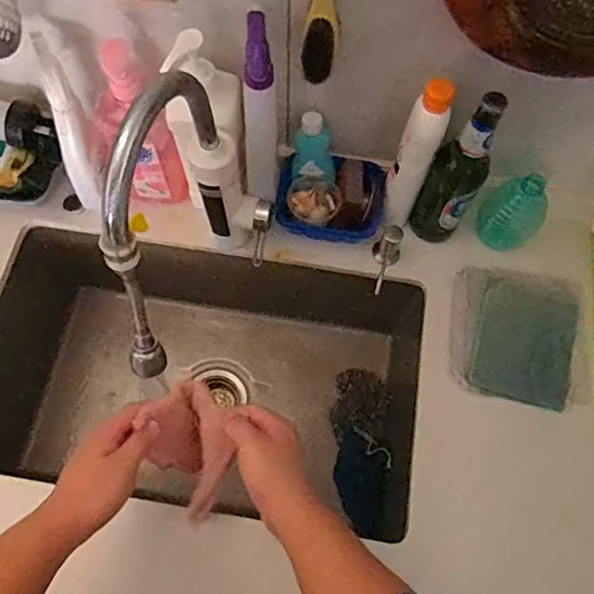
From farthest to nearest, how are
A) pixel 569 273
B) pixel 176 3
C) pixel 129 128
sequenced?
1. pixel 569 273
2. pixel 176 3
3. pixel 129 128

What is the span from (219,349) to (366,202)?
40.0cm

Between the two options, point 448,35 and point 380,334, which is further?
point 380,334

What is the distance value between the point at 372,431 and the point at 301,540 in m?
0.424

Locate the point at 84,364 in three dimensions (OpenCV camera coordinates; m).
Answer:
(-0.361, 0.115, 0.935)

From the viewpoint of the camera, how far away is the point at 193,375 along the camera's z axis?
0.961m

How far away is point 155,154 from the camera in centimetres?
71.0

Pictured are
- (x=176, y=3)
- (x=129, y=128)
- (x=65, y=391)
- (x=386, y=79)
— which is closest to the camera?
(x=129, y=128)

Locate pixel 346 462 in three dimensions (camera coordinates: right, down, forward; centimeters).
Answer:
(8.0, 26.9, 89.4)

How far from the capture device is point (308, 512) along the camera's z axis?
0.490 meters

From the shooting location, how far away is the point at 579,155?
0.743m

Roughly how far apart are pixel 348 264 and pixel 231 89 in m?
0.298

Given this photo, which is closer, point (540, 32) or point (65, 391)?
point (540, 32)

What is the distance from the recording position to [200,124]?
23.21 inches

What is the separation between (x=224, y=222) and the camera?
0.736 meters

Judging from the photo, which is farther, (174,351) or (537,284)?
(174,351)

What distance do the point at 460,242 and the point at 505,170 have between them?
0.376 feet

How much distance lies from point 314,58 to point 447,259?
1.139 feet

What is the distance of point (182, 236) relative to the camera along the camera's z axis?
0.862 metres

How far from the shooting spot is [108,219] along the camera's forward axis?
457 mm

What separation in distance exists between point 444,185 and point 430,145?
7.4cm

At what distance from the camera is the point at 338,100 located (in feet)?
2.354

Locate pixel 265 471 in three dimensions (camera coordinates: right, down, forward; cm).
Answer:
(-2.9, 16.1, 50.8)
